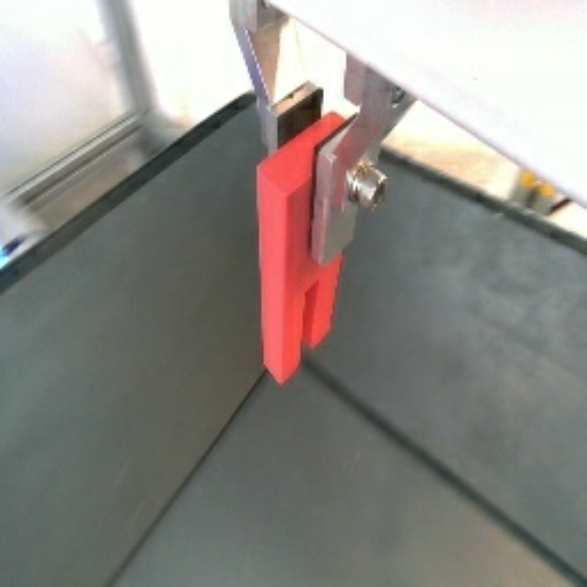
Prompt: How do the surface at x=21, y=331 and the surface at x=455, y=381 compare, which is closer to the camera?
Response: the surface at x=21, y=331

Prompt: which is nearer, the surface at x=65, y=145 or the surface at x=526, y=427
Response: the surface at x=526, y=427

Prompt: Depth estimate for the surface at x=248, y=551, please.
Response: approx. 34.4cm

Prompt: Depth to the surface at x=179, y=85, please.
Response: approx. 77.6cm

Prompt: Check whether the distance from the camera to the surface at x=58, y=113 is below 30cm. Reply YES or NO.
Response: NO

